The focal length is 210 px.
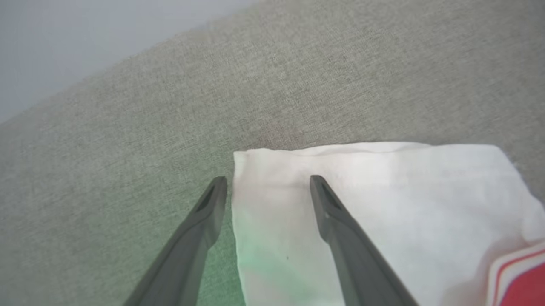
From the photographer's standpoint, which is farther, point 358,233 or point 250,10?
point 250,10

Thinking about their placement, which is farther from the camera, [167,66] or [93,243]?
[167,66]

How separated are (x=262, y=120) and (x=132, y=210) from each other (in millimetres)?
94

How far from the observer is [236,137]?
0.416 ft

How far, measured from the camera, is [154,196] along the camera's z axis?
12.2 centimetres

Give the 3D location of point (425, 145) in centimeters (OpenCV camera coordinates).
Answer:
(8.9, -1.0, 12.0)

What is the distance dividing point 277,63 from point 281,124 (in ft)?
0.140

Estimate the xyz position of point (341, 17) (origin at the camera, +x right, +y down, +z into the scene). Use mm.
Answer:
(48, -102, 143)

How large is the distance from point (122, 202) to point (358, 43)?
7.09 inches

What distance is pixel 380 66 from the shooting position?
13.2cm

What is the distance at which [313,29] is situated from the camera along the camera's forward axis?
142 mm

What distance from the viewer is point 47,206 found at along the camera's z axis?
0.125 m

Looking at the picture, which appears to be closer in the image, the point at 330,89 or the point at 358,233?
the point at 358,233

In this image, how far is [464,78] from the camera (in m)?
0.128

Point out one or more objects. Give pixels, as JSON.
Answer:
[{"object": "white sleeve", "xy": [383, 191]}]

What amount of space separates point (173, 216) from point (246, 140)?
2.38 inches

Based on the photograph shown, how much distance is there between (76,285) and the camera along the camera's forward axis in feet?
0.376

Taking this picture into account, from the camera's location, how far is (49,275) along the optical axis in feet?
0.382
